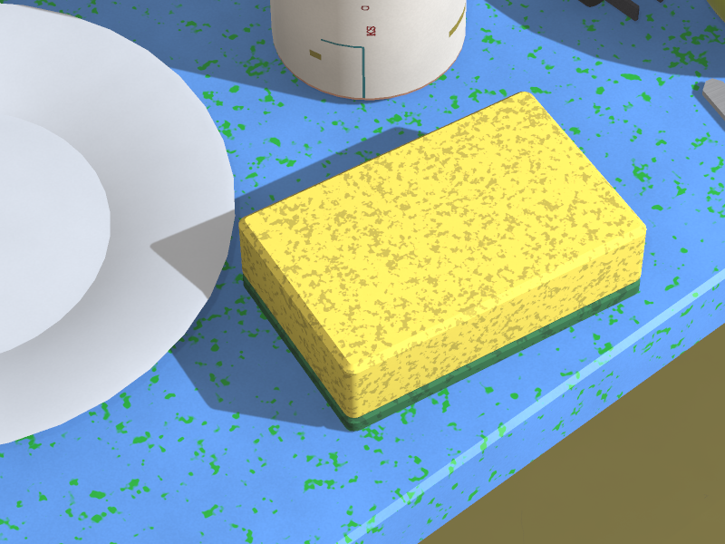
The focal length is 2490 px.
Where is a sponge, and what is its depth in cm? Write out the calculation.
Pixel: (440, 258)
Opposite edges: (279, 334), (602, 175)
Span in the image = √((602 - 279)² + (334 - 175)²) = 360 px
Real span ≈ 11.1 cm
Distance = focal length · real span / span in the image = 2490 · 11.1 / 360 = 76.8 cm
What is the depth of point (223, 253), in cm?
77.4
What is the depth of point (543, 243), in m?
0.75
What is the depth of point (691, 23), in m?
0.85
